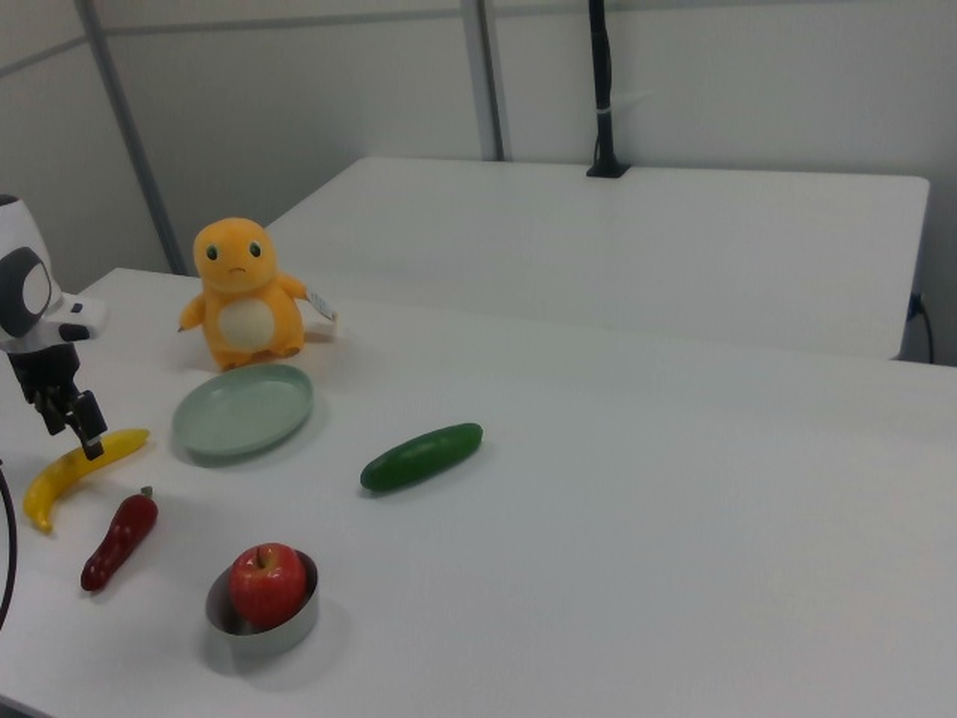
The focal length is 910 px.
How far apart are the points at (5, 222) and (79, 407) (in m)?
0.243
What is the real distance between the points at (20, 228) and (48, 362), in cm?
17.4
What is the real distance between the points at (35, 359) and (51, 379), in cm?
3.3
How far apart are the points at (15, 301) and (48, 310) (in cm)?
11.2
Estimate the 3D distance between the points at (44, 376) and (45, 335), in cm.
6.0
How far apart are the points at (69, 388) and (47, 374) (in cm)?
3.4
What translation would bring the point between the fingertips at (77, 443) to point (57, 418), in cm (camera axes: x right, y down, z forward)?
-3.3, -3.3, 1.5
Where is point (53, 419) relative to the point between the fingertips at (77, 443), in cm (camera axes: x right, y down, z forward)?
-3.7, -3.1, 1.0
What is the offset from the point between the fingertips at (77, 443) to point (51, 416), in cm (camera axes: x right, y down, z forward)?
-3.7, -3.5, 0.7
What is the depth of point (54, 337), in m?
1.080
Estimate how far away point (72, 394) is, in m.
1.126
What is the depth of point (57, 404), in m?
1.139
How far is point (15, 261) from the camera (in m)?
0.979
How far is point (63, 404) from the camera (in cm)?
113.6
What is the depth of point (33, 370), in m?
1.098
